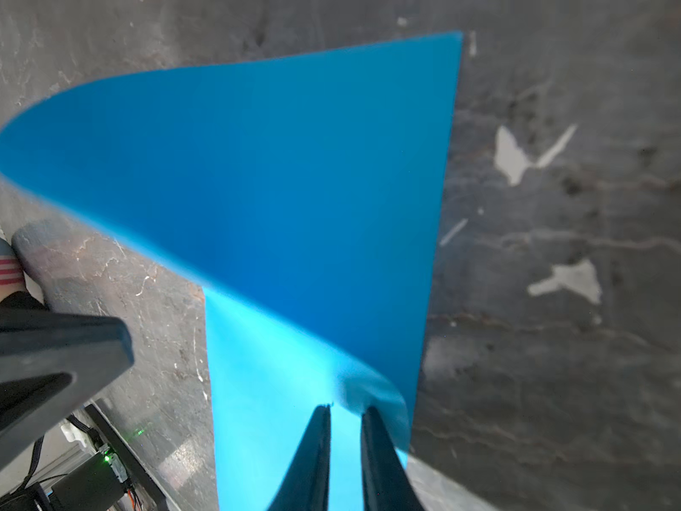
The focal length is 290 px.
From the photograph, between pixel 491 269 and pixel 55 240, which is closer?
pixel 491 269

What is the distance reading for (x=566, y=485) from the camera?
64 millimetres

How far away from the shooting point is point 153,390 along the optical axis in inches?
8.98

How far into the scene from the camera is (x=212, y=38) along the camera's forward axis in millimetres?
84

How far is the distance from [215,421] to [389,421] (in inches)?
5.08

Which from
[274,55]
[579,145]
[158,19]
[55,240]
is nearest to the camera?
[579,145]

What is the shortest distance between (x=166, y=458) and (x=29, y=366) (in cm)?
25.9

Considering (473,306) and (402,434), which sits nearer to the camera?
(473,306)

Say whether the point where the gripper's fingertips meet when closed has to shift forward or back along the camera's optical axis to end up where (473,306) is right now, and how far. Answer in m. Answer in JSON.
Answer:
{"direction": "back", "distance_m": 0.030}

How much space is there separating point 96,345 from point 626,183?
0.437ft

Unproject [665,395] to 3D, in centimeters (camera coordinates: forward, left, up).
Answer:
(5.0, -5.8, -2.3)

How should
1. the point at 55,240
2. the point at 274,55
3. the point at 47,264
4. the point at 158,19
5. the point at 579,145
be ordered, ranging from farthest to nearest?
the point at 47,264 > the point at 55,240 > the point at 158,19 > the point at 274,55 > the point at 579,145

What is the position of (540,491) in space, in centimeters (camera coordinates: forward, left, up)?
(6.9, -4.9, -5.4)

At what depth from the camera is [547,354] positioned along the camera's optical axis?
2.30 inches

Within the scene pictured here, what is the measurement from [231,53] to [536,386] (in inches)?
4.34

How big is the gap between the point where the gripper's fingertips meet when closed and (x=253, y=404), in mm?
62

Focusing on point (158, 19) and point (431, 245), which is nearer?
point (431, 245)

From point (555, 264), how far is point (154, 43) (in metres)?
0.132

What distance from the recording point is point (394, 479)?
0.063 metres

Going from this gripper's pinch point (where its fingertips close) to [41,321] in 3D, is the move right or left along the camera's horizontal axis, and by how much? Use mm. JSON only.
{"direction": "left", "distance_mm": 91}

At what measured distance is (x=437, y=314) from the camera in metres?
0.070

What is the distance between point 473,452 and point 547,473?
1.6cm

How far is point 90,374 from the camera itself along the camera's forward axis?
0.298 feet

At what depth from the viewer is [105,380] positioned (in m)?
0.095

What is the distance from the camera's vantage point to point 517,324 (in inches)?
2.36

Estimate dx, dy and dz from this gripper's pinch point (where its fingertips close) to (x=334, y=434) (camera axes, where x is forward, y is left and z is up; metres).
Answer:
(0.012, 0.004, -0.011)

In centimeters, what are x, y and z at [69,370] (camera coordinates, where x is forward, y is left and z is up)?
(8.7, 8.0, -3.2)
